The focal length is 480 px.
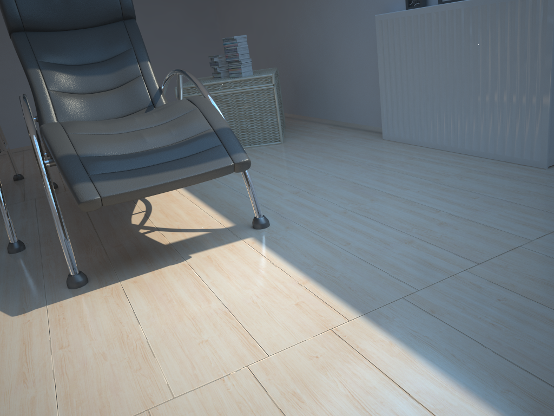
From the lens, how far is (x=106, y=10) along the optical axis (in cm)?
290

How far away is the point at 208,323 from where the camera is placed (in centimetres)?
141

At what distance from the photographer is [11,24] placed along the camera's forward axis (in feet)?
8.79

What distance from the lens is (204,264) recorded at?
1.79 m

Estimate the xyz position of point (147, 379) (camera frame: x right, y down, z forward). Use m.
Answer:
(-0.32, 0.43, 1.20)

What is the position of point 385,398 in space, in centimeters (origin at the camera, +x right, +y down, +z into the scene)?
(23, 41, 103)

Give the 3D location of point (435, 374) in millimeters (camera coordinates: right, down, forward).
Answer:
(357, 374, 1078)

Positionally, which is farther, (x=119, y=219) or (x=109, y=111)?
(x=109, y=111)

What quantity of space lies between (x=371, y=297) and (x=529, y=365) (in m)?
0.46

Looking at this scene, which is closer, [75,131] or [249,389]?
[249,389]

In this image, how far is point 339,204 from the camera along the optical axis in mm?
2200

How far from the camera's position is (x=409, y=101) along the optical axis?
2.96 metres

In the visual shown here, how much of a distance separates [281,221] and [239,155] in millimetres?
426

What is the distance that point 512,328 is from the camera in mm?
1194

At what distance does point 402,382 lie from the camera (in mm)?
1069

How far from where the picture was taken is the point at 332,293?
147 centimetres

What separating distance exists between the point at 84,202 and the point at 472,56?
2011 millimetres

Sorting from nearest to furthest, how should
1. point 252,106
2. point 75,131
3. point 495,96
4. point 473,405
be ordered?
point 473,405, point 75,131, point 495,96, point 252,106

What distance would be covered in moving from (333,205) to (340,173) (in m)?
0.52

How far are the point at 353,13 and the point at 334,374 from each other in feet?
9.54

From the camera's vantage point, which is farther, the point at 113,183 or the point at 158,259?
the point at 158,259

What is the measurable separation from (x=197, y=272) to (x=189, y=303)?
214 millimetres

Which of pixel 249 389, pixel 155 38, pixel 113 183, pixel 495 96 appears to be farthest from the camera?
pixel 155 38
